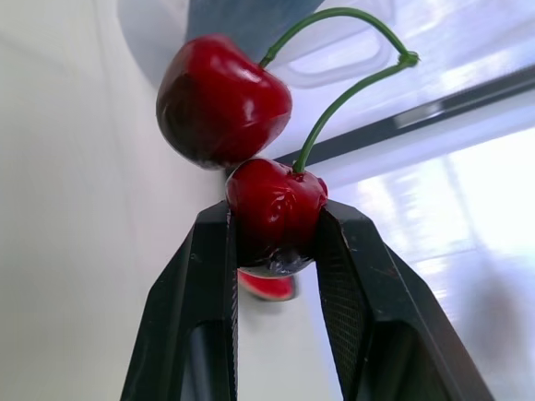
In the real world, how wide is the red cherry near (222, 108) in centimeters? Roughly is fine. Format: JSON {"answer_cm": 3}
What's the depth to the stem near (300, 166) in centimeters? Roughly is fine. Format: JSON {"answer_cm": 10}
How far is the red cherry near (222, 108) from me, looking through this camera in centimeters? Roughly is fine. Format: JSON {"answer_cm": 8}
